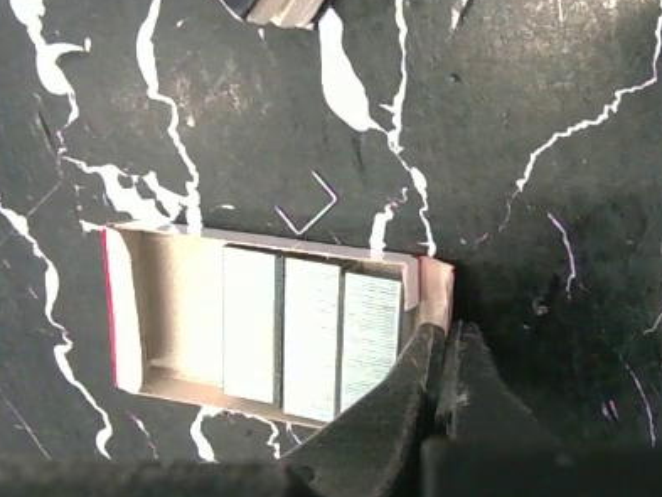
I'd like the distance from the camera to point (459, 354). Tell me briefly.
0.119 metres from the camera.
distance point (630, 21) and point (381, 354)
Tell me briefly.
approx 0.080 metres
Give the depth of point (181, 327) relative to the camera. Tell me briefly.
The depth is 0.177 metres.
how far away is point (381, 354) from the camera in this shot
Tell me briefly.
Its depth is about 0.151 metres.
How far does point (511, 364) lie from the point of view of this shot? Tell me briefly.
Close to 0.147 metres.
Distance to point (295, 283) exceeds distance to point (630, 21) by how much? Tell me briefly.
Point (295, 283) sits 0.034 metres further back.
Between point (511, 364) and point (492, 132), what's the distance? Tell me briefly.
0.048 metres
